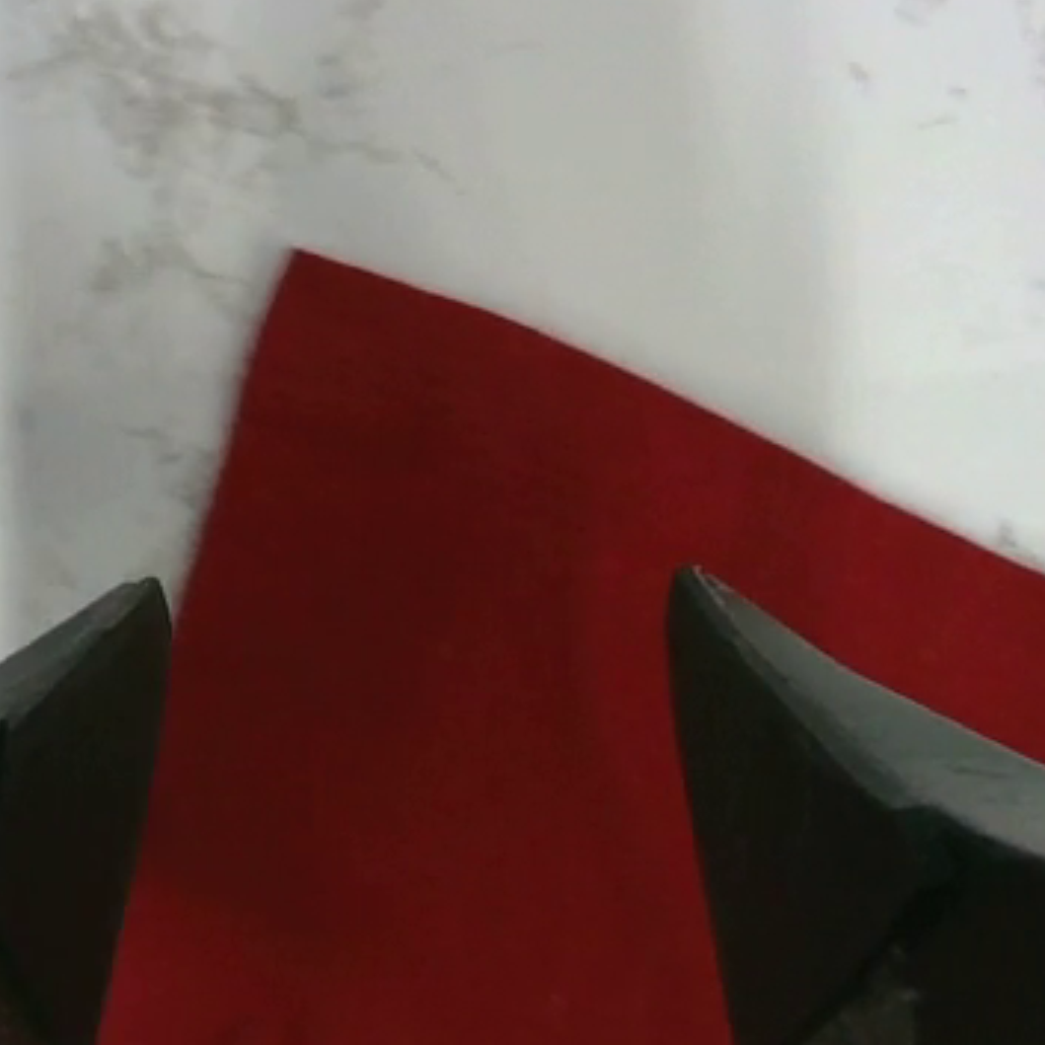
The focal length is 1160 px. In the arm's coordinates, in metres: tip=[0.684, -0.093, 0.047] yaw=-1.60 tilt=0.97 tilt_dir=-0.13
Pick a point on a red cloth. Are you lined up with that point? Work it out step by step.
Red cloth: pixel (418, 945)
Where the gripper would land if it went straight down: (393, 599)
Error right in the image ≈ 0.003 m
Error up in the image ≈ -0.051 m
Image right, in the arm's axes = (cos(yaw), sin(yaw)) = (cos(-1.60), sin(-1.60)) = (-0.029, -1.000)
Image up, in the arm's axes = (-sin(yaw), cos(yaw)) = (1.000, -0.029)
Move = error right × image right + error up × image up = 0.003 × (-0.029, -1.000) + (-0.051) × (1.000, -0.029) = (-0.051, -0.002) m
Target = tip + move = (0.684, -0.093) + (-0.051, -0.002) = (0.633, -0.095) m
Length of the move = √((-0.051)² + (-0.002)²) = 0.051 m
Lined up (within 0.02 m)? 0.051 ≥ 0.02, so no
